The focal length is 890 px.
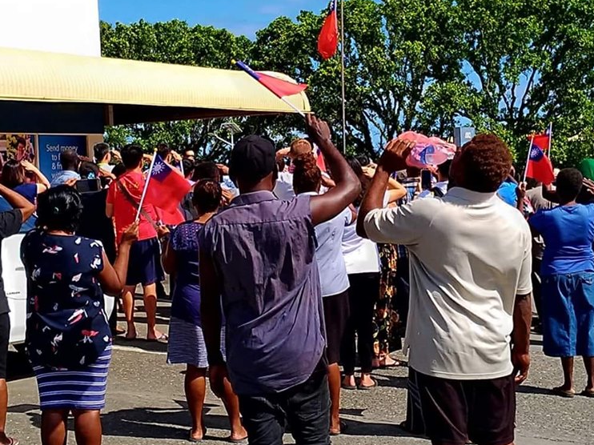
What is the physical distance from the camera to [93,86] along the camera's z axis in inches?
534

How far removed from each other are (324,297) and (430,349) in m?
1.95

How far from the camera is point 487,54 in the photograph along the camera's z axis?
3635cm

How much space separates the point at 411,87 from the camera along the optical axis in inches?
1489

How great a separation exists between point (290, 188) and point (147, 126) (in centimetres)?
3481

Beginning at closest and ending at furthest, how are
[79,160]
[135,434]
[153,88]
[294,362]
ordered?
[294,362], [135,434], [79,160], [153,88]

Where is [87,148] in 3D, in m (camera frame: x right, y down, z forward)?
(-3.82, -1.35, 16.17)

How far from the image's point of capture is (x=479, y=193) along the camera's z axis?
13.3 ft

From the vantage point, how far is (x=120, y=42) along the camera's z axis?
42125mm

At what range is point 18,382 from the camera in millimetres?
7646

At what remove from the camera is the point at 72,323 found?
4668 mm

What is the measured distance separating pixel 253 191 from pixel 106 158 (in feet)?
25.3

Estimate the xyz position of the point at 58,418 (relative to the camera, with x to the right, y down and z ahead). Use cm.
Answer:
(-127, 105, 477)

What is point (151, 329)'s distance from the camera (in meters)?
9.31

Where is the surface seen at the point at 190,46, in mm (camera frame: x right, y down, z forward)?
(-5035, -8379, 42063)

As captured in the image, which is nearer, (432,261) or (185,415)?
(432,261)

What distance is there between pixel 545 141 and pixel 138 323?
5.07 metres

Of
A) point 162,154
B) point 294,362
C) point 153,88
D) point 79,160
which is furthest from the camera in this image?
point 153,88

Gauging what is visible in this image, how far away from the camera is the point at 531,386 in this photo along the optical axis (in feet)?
24.2

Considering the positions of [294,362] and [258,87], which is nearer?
[294,362]

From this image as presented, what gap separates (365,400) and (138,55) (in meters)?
37.4

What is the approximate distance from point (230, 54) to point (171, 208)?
36.9 meters

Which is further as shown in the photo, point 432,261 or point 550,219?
point 550,219
